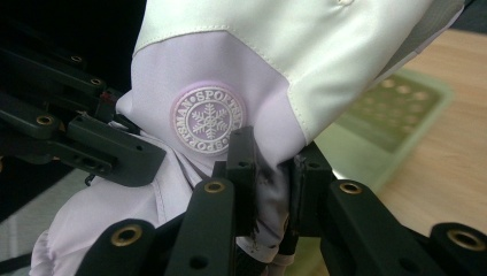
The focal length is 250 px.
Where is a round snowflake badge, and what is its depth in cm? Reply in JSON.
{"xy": [208, 112], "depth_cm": 9.3}
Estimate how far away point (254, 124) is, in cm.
9.7
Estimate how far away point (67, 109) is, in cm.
13.8
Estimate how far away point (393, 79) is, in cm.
22.9
